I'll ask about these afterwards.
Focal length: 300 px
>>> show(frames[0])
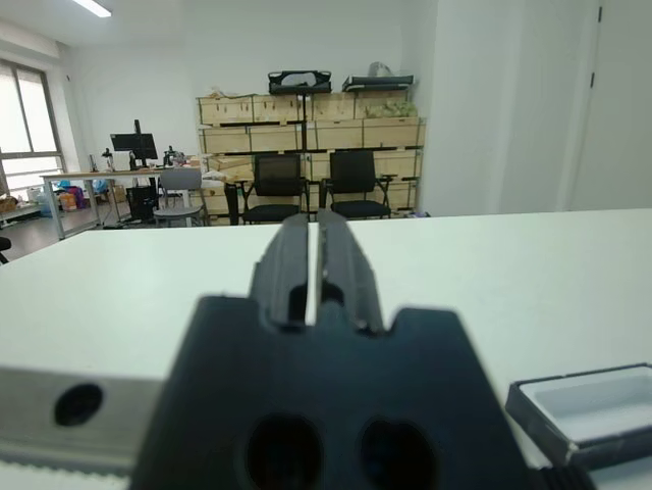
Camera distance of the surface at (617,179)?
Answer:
6 feet from the camera.
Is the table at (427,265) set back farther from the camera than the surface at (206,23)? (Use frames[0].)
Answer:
no
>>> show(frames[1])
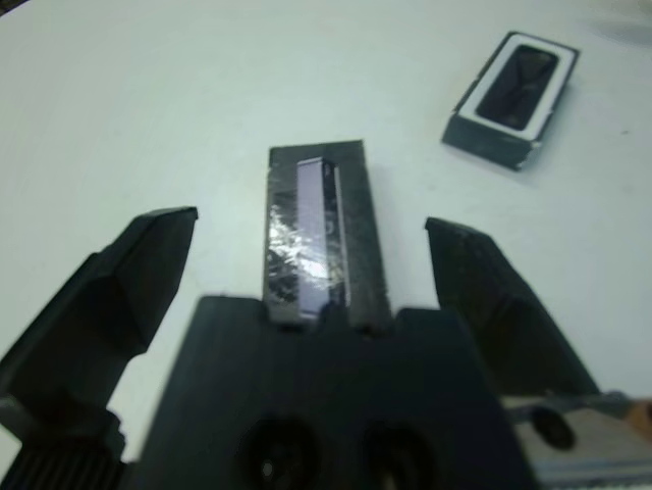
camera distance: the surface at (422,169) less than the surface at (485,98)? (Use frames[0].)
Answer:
no
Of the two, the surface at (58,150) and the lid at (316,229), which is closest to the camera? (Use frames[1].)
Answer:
The lid at (316,229), I think.
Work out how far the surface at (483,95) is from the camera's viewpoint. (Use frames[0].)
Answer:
Close to 8 feet.
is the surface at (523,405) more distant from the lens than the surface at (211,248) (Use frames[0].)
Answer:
no
